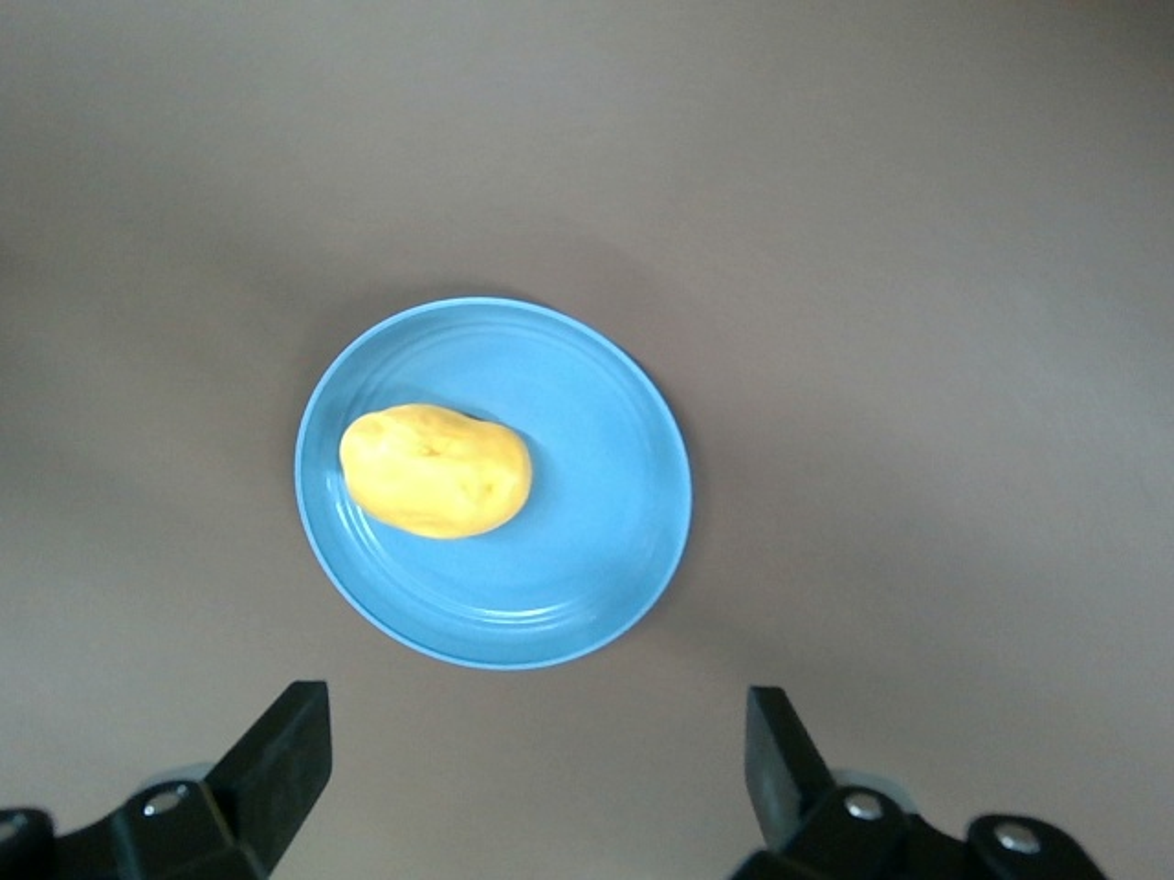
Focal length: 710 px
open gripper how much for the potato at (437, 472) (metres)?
Around 0.061 metres across.
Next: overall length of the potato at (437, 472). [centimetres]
9.1 centimetres, roughly.
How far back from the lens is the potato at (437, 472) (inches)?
12.6 inches.
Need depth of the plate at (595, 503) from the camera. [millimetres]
The plate at (595, 503) sits about 365 millimetres away.
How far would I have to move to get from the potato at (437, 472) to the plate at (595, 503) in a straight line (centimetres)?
I'd say 8.7 centimetres.
